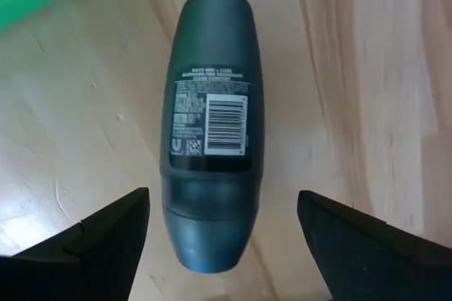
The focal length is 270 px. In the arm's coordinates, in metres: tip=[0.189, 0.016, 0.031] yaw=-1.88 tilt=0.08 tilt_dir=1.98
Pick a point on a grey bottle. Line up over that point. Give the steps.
Grey bottle: pixel (208, 125)
Going straight down, the gripper lands at: (225, 199)
Gap right in the picture ≈ -0.006 m
Gap up in the picture ≈ 0.033 m
Picture right, in the arm's axes = (cos(yaw), sin(yaw)) = (cos(-1.88), sin(-1.88)) = (-0.304, -0.953)
Picture up, in the arm's axes = (-sin(yaw), cos(yaw)) = (0.953, -0.304)
Move = gap right × picture right + gap up × picture up = -0.006 × (-0.304, -0.953) + 0.033 × (0.953, -0.304) = (0.033, -0.004) m
Goal = tip + move = (0.189, 0.016) + (0.033, -0.004) = (0.222, 0.012) m
Distance to move = √(0.033² + (-0.004)²) = 0.033 m
Lined up before moving (within 0.02 m)? 0.033 ≥ 0.02, so no
